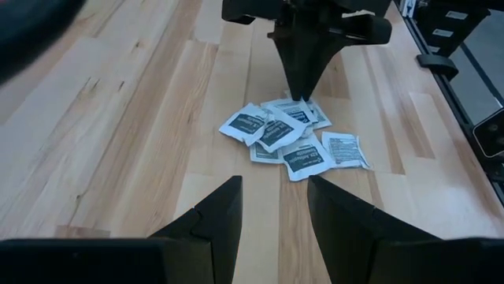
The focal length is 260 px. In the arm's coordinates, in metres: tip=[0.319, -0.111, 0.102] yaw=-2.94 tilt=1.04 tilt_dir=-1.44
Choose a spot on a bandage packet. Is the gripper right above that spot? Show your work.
Bandage packet: pixel (309, 161)
Where the gripper would land: (251, 260)
Error right in the image ≈ 0.057 m
Error up in the image ≈ 0.093 m
Image right, in the arm's axes = (cos(yaw), sin(yaw)) = (cos(-2.94), sin(-2.94)) = (-0.980, -0.200)
Image up, in the arm's axes = (-sin(yaw), cos(yaw)) = (0.200, -0.980)
Move = error right * image right + error up * image up = 0.057 * (-0.980, -0.200) + 0.093 * (0.200, -0.980) = (-0.037, -0.103) m
Target = tip + move = (0.319, -0.111) + (-0.037, -0.103) = (0.282, -0.214) m
Distance to move = sqrt((-0.037)^2 + (-0.103)^2) = 0.109 m
Lined up (within 0.02 m)? 0.109 >= 0.02, so no
